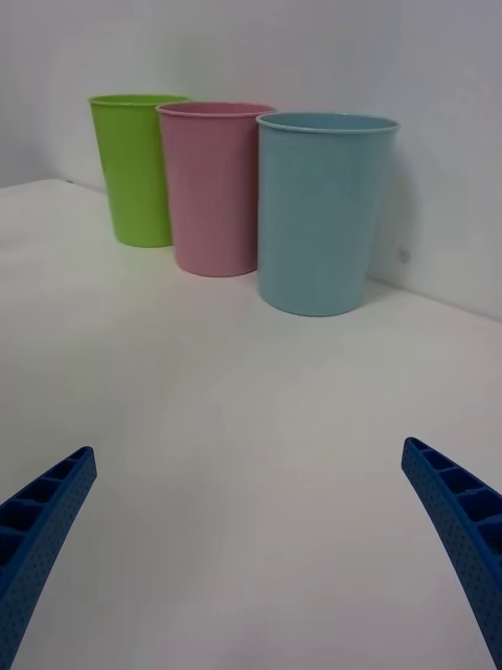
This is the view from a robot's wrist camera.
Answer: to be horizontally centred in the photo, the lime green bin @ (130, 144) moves right.
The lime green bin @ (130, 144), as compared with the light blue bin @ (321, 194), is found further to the left in the image.
